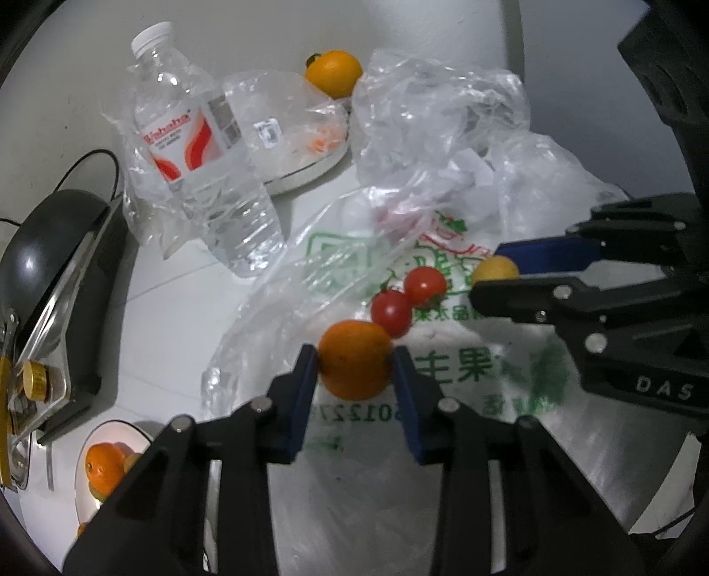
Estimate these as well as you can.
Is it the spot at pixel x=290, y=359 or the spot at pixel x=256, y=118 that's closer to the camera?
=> spot at pixel x=290, y=359
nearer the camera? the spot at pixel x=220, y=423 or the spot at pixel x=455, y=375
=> spot at pixel x=220, y=423
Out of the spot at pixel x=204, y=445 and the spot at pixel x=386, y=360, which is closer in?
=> spot at pixel x=204, y=445
